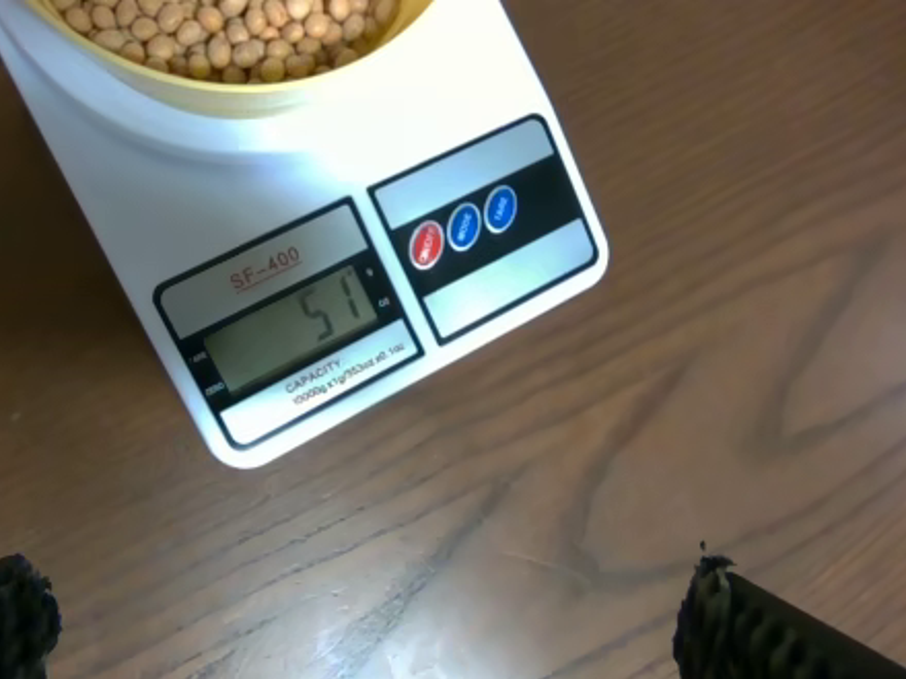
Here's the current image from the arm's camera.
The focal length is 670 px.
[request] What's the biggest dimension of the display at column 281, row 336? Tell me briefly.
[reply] 5.1 centimetres.
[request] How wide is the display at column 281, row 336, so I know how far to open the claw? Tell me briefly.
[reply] It measures about 2.0 centimetres.
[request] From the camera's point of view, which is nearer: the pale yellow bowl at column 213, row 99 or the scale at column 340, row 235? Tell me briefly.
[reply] Pretty sure it's the pale yellow bowl.
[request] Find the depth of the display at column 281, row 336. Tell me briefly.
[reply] That's 20.4 centimetres.
